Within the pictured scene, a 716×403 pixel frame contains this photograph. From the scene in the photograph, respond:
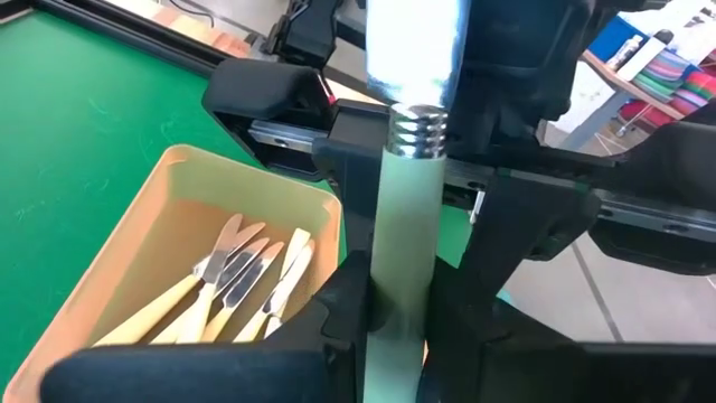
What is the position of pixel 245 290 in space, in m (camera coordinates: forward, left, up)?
(0.356, 0.114, -0.084)

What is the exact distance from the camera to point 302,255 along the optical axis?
0.408m

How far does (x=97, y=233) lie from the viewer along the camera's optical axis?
336mm

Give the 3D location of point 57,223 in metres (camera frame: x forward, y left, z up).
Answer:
(0.326, 0.276, -0.017)

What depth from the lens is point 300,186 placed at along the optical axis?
401 millimetres

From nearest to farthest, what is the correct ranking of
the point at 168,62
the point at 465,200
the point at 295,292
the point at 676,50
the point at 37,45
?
1. the point at 465,200
2. the point at 295,292
3. the point at 37,45
4. the point at 168,62
5. the point at 676,50

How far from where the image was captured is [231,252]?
14.89 inches

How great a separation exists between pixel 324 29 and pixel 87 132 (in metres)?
0.322

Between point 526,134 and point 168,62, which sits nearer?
point 526,134

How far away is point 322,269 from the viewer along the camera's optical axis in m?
0.387

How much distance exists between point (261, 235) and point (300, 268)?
0.061 m

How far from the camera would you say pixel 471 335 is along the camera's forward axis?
65 mm

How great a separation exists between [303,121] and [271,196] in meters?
0.275

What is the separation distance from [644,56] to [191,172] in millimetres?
3341

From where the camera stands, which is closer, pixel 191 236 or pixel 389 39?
pixel 389 39

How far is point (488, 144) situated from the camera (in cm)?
12.0

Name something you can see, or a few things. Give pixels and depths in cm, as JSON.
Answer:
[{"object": "beige tray", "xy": [135, 228], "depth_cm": 31.6}]

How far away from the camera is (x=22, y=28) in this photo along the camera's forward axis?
1.546 feet
